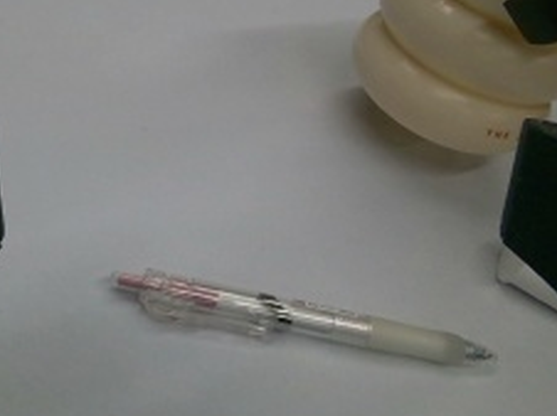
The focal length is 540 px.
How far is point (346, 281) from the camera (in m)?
0.222
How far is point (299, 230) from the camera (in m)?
0.235
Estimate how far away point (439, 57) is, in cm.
23.2
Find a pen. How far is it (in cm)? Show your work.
Pixel: (299, 318)
Edges: (115, 287), (485, 360)
Size in pixels = √((485 − 115)² + (360 − 287)²) = 377 px
Actual size ≈ 14.4 cm
Distance from the camera = focal length × actual size ÷ size in pixels = 540 × 14.4 ÷ 377 = 20.6 cm
